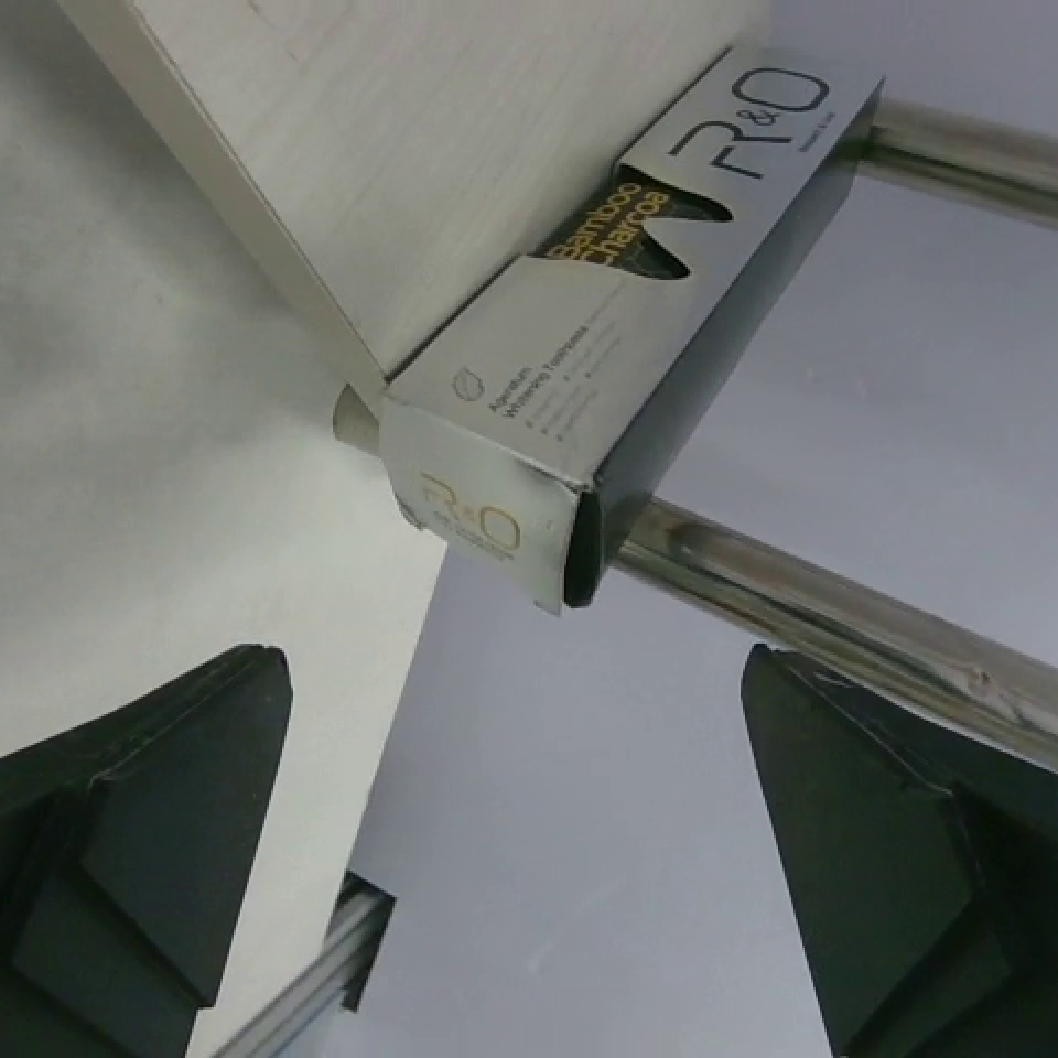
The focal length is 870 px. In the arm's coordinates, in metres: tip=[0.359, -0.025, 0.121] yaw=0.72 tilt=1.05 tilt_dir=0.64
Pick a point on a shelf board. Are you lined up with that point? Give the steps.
Shelf board: pixel (411, 133)
Where the gripper would land if it went straight down: (30, 394)
Gap right in the image ≈ 0.056 m
Gap up in the image ≈ 0.048 m
Image right, in the arm's axes = (cos(yaw), sin(yaw)) = (cos(0.72), sin(0.72)) = (0.752, 0.659)
Image up, in the arm's axes = (-sin(yaw), cos(yaw)) = (-0.659, 0.752)
Move = gap right × image right + gap up × image up = 0.056 × (0.752, 0.659) + 0.048 × (-0.659, 0.752) = (0.010, 0.073) m
Target = tip + move = (0.359, -0.025) + (0.010, 0.073) = (0.369, 0.048) m
Length of the move = √(0.010² + 0.073²) = 0.074 m
Lined up (within 0.02 m)? 0.074 ≥ 0.02, so no
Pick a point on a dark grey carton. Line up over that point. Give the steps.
Dark grey carton: pixel (633, 333)
Where the gripper would land if it went straight down: (30, 394)
Gap right in the image ≈ 0.073 m
Gap up in the image ≈ 0.006 m
Image right, in the arm's axes = (cos(yaw), sin(yaw)) = (cos(0.72), sin(0.72)) = (0.752, 0.659)
Image up, in the arm's axes = (-sin(yaw), cos(yaw)) = (-0.659, 0.752)
Move = gap right × image right + gap up × image up = 0.073 × (0.752, 0.659) + 0.006 × (-0.659, 0.752) = (0.051, 0.053) m
Target = tip + move = (0.359, -0.025) + (0.051, 0.053) = (0.410, 0.028) m
Length of the move = √(0.051² + 0.053²) = 0.074 m
Lined up before moving (within 0.02 m)? 0.074 ≥ 0.02, so no
